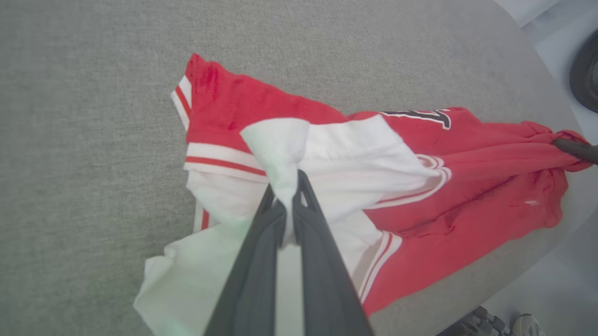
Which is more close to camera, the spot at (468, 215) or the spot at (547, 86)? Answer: the spot at (468, 215)
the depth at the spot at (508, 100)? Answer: 31.1 centimeters
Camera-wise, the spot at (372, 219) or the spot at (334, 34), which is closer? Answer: the spot at (372, 219)
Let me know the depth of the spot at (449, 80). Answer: 27.1 centimeters
